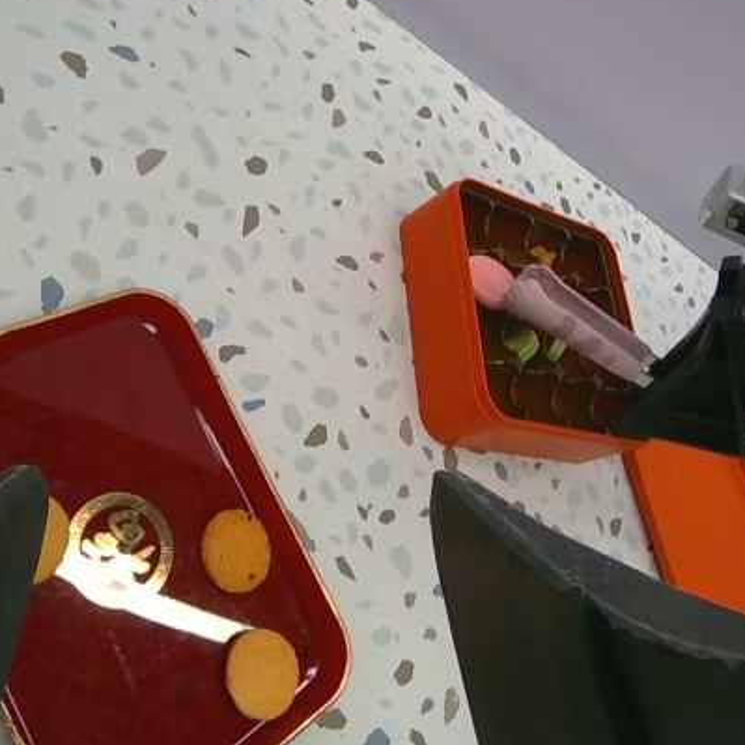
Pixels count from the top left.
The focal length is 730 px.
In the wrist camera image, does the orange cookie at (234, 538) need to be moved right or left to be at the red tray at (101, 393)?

left

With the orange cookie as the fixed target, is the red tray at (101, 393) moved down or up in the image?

down

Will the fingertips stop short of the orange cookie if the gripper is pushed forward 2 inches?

yes

